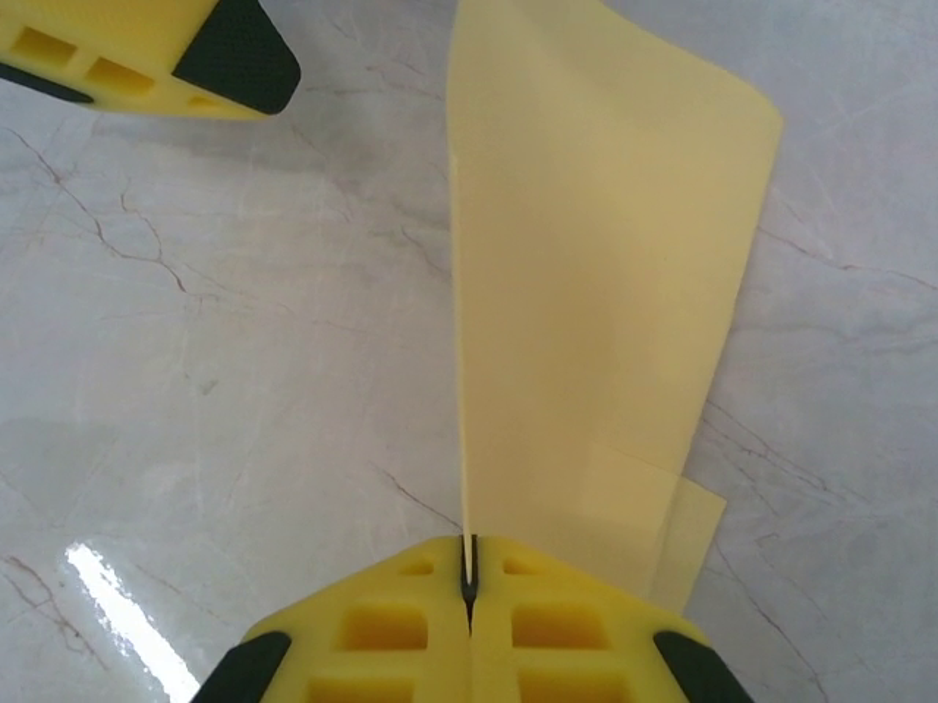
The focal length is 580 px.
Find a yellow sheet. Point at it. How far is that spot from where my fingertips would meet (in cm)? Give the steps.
Where the fingertips would meet: pixel (471, 570), depth ≈ 9.3 cm
Yellow sheet: pixel (610, 157), depth ≈ 14.9 cm
Forward = object depth - fingertip depth = 14.9 - 9.3 = 5.6 cm
Right of the fingertips ≈ 3.7 cm
Down from the fingertips ≈ -8.6 cm
Total distance = √(forward² + right² + down²) = √(5.6² + 3.7² + (-8.6)²) = 10.9 cm
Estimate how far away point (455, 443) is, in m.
0.124
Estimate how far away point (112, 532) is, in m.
0.118
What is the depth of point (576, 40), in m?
0.167
